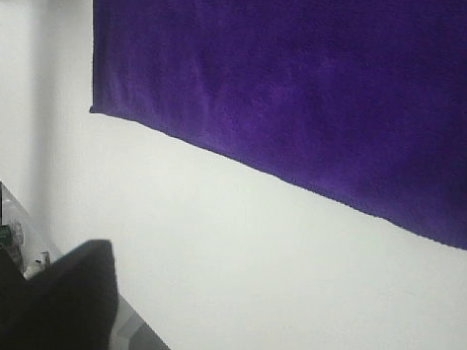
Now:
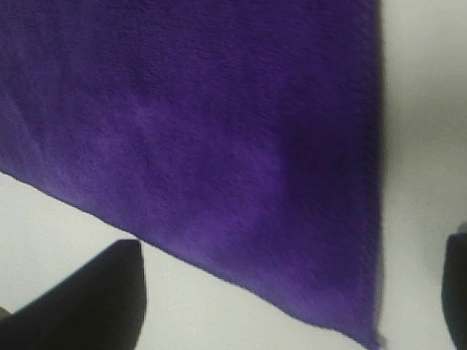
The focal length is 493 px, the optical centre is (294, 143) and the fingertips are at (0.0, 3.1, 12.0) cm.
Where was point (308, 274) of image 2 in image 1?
[453, 191]
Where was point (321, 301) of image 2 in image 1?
[458, 216]
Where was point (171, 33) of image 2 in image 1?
out of view
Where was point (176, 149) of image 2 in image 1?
[347, 94]
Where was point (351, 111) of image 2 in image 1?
out of view
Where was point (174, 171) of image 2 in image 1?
[339, 113]
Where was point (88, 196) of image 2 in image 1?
[241, 143]
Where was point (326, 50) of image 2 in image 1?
out of view
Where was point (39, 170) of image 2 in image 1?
[199, 122]
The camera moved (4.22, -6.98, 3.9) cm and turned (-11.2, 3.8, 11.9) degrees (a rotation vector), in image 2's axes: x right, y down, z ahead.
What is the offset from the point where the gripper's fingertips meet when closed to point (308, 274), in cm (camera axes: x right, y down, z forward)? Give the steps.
Match in image 1: (453, 191)
Lens distortion: small
With the camera's turn undone = (453, 191) rotated by (11.2, -3.8, -11.9) degrees = (415, 65)
Disparity in y = 65 - 274 = -209 px
Pixels from centre = 65 - 143 = -78 px
Depth = (focal length * move down - pixels from centre * move ahead) / disparity = (493 * (-6.98) - (-78) * 3.9) / (-209) = (-3441.14 - (-304.2)) / (-209) = -3136.94 / (-209) = 15.0 cm
Right of the camera = (x - centre x) * depth / focal length = (308 - 294) * 15.0 / 493 = 0.4 cm
Down from the camera = (y - centre y) * depth / focal length = (274 - 143) * 15.0 / 493 = 4.0 cm
From the fingertips = (right, down, depth) - fingertips = (0.4, 4.0, 15.0) - (0.0, 3.1, 12.0) = (0.4, 0.9, 3.0) cm
Between the fingers? no
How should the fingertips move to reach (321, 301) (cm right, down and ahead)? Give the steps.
Match in image 1: (458, 216)
Lens distortion: small
With the camera's turn undone = (458, 216) rotated by (11.2, -3.8, -11.9) degrees = (423, 88)
Disparity in y = 88 - 301 = -213 px
Pixels from centre = 88 - 143 = -55 px
Depth = (focal length * move down - pixels from centre * move ahead) / disparity = (493 * (-6.98) - (-55) * 3.9) / (-213) = (-3441.14 - (-214.5)) / (-213) = -3226.64 / (-213) = 15.1 cm
Right of the camera = (x - centre x) * depth / focal length = (321 - 294) * 15.1 / 493 = 0.8 cm
Down from the camera = (y - centre y) * depth / focal length = (301 - 143) * 15.1 / 493 = 4.8 cm
From the fingertips = (right, down, depth) - fingertips = (0.8, 4.8, 15.1) - (0.0, 3.1, 12.0) = (0.8, 1.7, 3.1) cm
Between the fingers? no
